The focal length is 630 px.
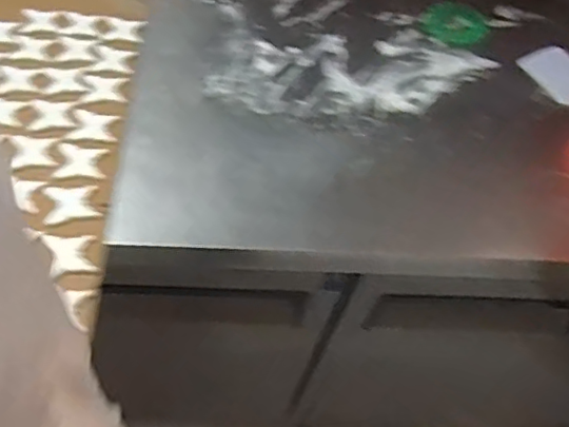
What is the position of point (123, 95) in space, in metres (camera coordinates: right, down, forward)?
(-0.236, -0.172, 0.896)

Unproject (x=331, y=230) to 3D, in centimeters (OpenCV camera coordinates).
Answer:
(5.8, 2.2, 86.1)

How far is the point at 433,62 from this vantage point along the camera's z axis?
1.072m

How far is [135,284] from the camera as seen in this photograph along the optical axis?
790 millimetres

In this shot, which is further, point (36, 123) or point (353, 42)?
point (353, 42)

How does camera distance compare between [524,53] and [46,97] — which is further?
[524,53]

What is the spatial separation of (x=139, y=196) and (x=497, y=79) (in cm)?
61.2

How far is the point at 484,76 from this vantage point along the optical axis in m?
1.064

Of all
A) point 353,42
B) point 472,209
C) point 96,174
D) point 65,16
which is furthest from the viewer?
point 353,42

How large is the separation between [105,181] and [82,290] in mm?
165

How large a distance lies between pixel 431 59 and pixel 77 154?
0.603 m

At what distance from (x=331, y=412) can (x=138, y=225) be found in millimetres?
861

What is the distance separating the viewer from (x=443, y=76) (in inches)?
41.39

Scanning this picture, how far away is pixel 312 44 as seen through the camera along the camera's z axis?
106.3 centimetres

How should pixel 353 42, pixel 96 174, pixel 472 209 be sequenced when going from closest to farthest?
pixel 96 174
pixel 472 209
pixel 353 42

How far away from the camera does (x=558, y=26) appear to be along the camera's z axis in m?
1.199

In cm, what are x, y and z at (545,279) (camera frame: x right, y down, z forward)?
(32.8, 8.5, 86.9)

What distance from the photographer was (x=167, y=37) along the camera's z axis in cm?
100.9

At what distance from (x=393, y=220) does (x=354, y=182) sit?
3.08 inches

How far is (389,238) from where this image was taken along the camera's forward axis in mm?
853

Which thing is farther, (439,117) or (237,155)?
(439,117)

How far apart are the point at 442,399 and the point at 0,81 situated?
1.169m

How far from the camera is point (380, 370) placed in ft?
4.863
